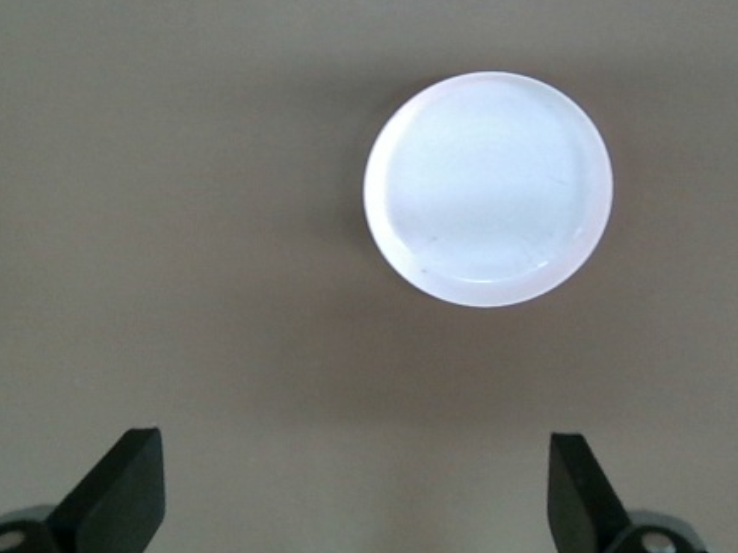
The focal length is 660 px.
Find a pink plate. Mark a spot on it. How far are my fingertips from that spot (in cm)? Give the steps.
Where the fingertips would meet: at (362, 448), depth ≈ 16.4 cm
Pink plate: at (490, 191), depth ≈ 51.0 cm
Forward = object depth − fingertip depth = 51.0 − 16.4 = 34.6 cm
Right of the fingertips ≈ 7.6 cm
Down from the fingertips ≈ -7.3 cm
Straight-line distance = √(forward² + right² + down²) = √(34.6² + 7.6² + (-7.3)²) = 36.2 cm
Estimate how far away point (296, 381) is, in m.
0.58
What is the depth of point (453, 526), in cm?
61.9
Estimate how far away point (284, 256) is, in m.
0.54
